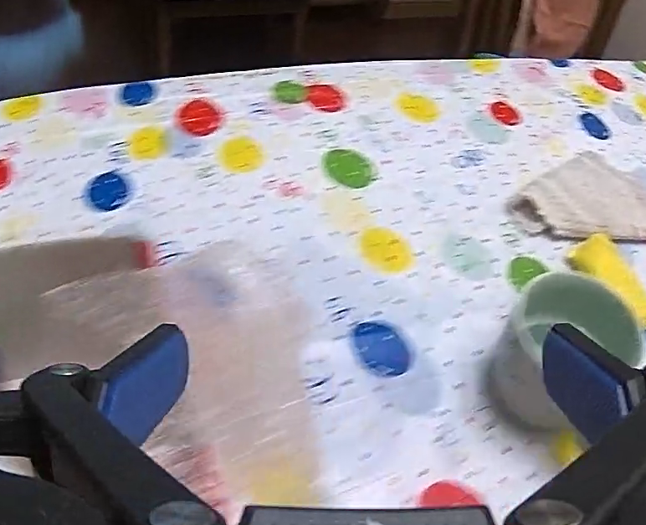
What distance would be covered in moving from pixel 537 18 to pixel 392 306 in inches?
37.32

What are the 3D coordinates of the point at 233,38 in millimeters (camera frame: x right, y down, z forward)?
(-288, -689, 1862)

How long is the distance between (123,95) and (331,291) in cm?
28.8

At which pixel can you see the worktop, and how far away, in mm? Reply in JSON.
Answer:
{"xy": [239, 128], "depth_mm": 548}

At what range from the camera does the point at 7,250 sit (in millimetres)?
291

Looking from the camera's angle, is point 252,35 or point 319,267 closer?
point 319,267

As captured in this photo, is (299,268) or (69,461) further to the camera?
(299,268)

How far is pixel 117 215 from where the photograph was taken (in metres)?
0.465

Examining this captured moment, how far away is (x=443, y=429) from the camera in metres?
0.378

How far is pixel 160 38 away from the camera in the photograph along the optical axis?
1430mm

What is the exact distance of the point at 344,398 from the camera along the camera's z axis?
38.7 cm

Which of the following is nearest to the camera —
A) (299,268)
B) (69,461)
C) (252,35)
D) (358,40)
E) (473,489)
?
(69,461)

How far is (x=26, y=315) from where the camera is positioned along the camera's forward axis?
0.321m

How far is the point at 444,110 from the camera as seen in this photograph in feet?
1.991

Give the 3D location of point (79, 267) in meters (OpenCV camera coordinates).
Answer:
(-0.127, 0.005, 0.312)

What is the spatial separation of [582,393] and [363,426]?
0.898ft

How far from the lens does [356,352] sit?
1.349ft

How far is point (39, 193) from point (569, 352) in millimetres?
451
